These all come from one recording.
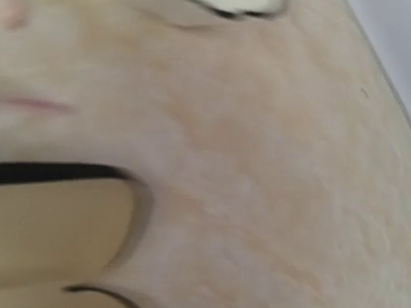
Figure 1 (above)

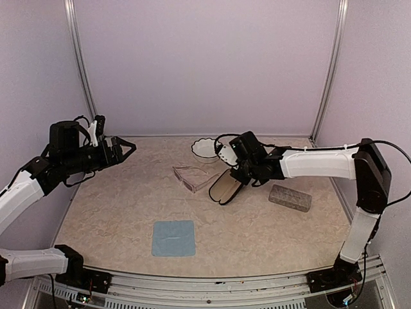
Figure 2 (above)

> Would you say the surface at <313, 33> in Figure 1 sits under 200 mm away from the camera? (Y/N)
N
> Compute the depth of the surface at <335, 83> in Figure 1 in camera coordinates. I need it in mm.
362 mm
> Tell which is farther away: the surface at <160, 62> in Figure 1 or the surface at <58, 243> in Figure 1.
the surface at <160, 62> in Figure 1
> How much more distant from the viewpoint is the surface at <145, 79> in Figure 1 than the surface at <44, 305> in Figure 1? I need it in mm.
64 mm
